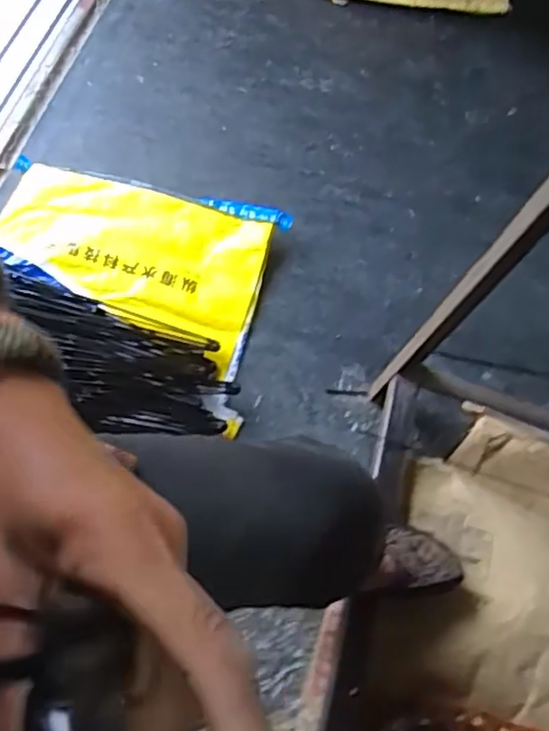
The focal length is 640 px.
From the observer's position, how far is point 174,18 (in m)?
1.52

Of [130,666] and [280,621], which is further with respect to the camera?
[280,621]

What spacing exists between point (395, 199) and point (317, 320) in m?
0.35

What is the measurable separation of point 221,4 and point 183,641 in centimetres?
169.9

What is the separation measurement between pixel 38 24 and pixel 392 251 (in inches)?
40.93

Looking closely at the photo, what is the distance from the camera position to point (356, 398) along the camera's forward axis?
45.86 inches

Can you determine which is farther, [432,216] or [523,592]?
[432,216]

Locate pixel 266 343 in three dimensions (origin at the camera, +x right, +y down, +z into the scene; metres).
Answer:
(-0.021, -0.046, 1.170)

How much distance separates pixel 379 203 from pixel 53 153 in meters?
0.70

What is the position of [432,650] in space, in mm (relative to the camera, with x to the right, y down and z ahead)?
(190, 355, 923)

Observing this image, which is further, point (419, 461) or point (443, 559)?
point (419, 461)

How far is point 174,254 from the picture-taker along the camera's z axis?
47.15 inches

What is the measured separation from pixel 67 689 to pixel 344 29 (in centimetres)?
162.8

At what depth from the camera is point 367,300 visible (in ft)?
4.08

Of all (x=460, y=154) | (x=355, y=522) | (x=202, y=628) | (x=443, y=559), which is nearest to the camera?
(x=202, y=628)

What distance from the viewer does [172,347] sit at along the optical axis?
3.657ft

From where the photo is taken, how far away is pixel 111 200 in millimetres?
1210

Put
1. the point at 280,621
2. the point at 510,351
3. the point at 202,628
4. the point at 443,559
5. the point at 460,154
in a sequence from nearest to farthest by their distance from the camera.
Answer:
the point at 202,628 < the point at 443,559 < the point at 280,621 < the point at 510,351 < the point at 460,154

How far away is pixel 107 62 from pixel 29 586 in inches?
59.71

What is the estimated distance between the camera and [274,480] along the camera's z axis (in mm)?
456

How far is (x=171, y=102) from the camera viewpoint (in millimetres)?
1376

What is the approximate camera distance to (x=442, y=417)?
47.11 inches

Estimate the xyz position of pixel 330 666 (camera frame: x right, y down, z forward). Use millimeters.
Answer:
(64, 396, 947)
